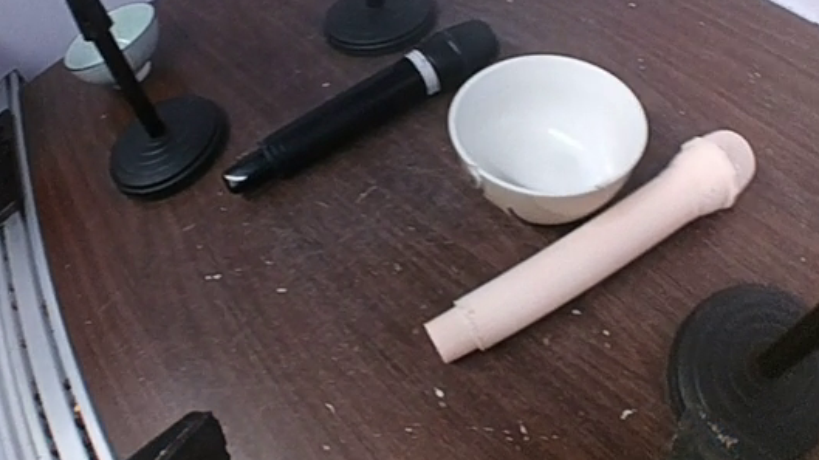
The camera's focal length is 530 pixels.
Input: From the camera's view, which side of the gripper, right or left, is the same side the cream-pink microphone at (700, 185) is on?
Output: right
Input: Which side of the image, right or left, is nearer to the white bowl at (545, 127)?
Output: right
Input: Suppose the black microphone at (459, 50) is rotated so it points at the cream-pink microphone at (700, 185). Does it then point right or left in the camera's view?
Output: right
